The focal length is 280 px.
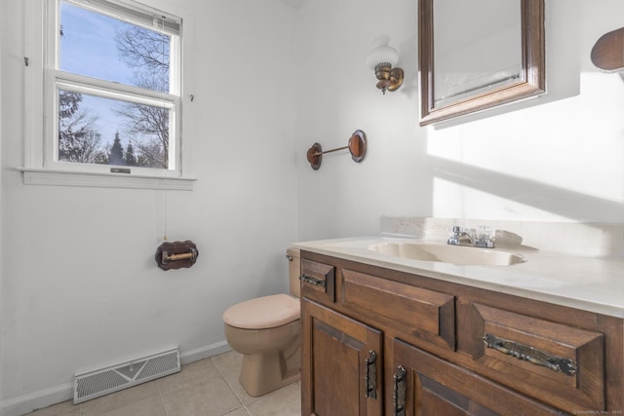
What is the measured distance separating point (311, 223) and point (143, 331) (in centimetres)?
130

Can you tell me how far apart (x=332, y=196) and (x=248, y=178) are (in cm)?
67

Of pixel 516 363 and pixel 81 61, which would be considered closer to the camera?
pixel 516 363

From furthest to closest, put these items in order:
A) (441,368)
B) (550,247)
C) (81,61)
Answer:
1. (81,61)
2. (550,247)
3. (441,368)

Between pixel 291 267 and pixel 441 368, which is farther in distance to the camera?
pixel 291 267

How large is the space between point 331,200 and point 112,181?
1351 millimetres

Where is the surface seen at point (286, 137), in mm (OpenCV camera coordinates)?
(-214, -580, 2328)

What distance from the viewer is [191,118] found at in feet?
6.19

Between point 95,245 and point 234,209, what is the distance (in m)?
0.84

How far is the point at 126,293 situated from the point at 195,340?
21.7 inches

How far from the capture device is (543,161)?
101 centimetres

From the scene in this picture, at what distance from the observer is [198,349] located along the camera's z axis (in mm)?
1913

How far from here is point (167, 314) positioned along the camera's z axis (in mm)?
1816

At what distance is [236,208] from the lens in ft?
6.84

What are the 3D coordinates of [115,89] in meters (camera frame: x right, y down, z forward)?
(-1.18, -0.71, 1.69)

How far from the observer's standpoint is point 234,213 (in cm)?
208

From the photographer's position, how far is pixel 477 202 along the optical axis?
1.20m

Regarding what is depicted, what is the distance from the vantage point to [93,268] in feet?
5.23

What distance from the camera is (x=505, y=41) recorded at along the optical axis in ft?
3.57

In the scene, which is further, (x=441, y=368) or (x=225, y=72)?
(x=225, y=72)

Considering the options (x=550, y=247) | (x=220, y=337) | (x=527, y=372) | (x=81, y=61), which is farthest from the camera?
(x=220, y=337)

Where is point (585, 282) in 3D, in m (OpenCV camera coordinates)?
(0.56, 0.15, 0.58)

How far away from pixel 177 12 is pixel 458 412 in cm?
244
